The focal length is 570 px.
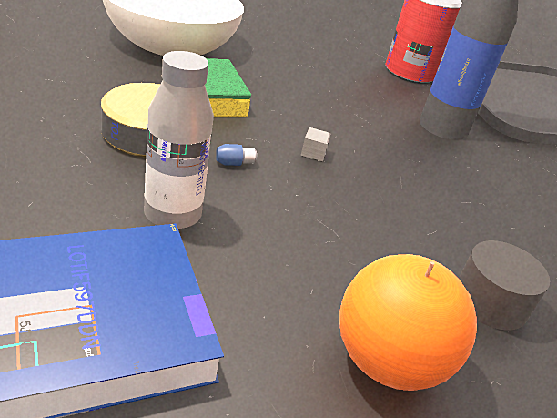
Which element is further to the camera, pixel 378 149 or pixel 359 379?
pixel 378 149

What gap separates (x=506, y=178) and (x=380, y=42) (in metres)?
0.369

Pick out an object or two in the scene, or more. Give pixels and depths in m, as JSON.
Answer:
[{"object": "plug", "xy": [235, 155], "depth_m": 0.509}, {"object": "cylinder", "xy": [503, 284], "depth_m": 0.393}, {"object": "block", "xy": [315, 144], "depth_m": 0.545}, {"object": "can", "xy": [422, 34], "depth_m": 0.723}]

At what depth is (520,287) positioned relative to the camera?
1.293 feet

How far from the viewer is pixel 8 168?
0.460 m

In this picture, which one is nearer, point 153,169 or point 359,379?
point 359,379

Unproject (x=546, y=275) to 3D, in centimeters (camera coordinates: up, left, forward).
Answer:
(-4.9, -19.8, 41.1)

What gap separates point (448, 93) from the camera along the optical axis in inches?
24.41

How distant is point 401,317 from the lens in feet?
1.013

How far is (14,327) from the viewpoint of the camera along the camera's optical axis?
310 millimetres

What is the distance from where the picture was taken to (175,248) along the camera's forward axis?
0.383 m

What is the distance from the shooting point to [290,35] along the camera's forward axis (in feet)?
2.713

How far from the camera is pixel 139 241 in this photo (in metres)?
0.382

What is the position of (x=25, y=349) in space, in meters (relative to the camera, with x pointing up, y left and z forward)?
(-0.073, 0.133, 0.301)

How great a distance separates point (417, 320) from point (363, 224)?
0.183 meters

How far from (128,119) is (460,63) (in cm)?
35.1

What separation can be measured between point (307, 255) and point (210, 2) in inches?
17.77
